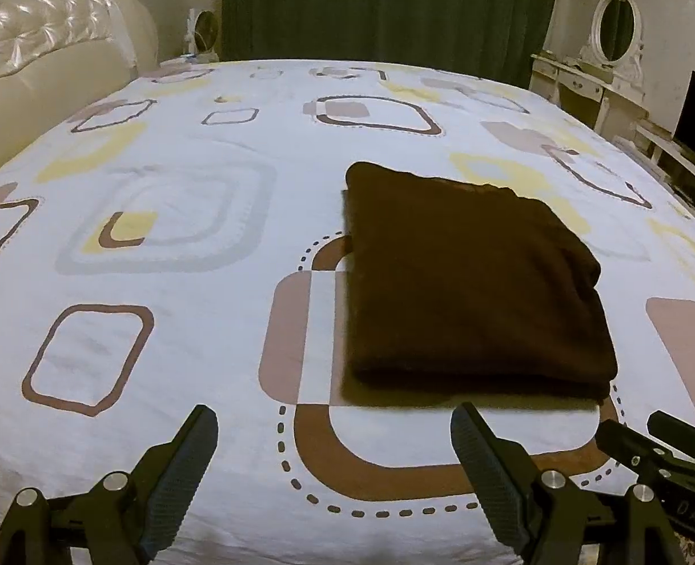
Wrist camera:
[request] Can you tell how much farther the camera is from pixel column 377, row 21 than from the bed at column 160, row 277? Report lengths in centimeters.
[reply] 184.0
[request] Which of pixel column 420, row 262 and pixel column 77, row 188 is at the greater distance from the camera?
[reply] pixel column 77, row 188
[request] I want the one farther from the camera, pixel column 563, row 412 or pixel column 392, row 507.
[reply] pixel column 563, row 412
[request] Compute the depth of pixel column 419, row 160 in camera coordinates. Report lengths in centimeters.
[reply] 47.6
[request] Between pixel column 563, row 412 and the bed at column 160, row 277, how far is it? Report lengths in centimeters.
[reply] 33.3
